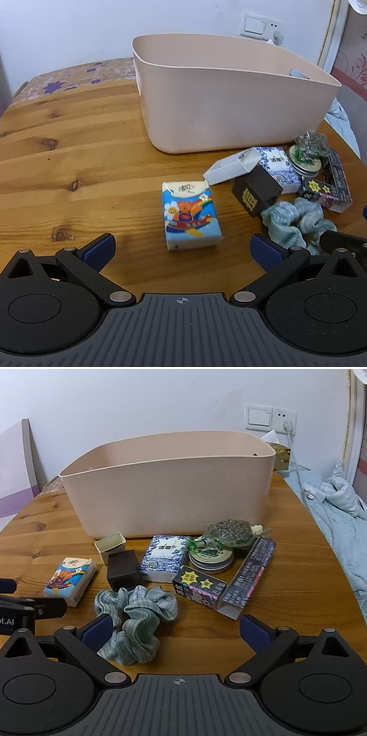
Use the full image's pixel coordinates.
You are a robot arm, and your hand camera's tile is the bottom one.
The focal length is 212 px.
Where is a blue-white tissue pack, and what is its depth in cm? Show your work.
Location: (164, 556)
Opposite edges: (144, 555), (183, 562)
Size in the image = √((183 - 144)² + (562 - 555)²) = 40 px
Actual size ≈ 4.8 cm
Depth = focal length · actual size / size in the image = 212 · 4.8 / 40 = 25.4 cm
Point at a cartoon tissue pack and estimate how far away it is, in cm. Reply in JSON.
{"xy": [71, 576], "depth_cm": 23.3}
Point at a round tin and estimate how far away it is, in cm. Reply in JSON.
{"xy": [210, 559], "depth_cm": 23.2}
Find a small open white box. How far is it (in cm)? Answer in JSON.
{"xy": [110, 545], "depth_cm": 23.1}
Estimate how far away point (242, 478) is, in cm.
21.7
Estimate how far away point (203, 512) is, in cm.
25.5
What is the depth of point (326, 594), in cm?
20.4
